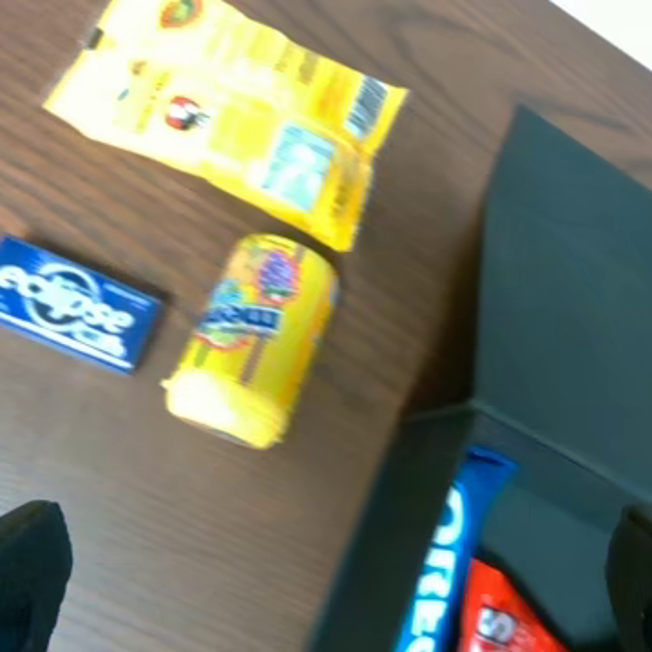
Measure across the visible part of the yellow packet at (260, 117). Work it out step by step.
Physical size ≈ 16.4 cm
Edge pixels: (90, 39), (370, 167)
Size in the image = √((370 − 90)² + (167 − 39)²) = 308 px
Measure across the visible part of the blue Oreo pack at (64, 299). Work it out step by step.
Physical size ≈ 3.9 cm
Edge pixels: (46, 343), (79, 265)
Size in the image = √((79 − 46)² + (343 − 265)²) = 85 px
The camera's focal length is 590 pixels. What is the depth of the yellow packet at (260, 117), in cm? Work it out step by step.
Depth = focal length × physical size / size in the image = 590 × 16.4 / 308 = 31.4 cm
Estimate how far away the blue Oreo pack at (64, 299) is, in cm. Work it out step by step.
Depth = focal length × physical size / size in the image = 590 × 3.9 / 85 = 27.1 cm
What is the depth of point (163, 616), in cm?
27.5
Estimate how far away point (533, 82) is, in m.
0.42
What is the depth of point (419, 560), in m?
0.25
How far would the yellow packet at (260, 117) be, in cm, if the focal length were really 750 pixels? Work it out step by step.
Depth = focal length × physical size / size in the image = 750 × 16.4 / 308 = 39.9 cm
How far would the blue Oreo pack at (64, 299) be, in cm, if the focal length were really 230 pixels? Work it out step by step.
Depth = focal length × physical size / size in the image = 230 × 3.9 / 85 = 10.6 cm
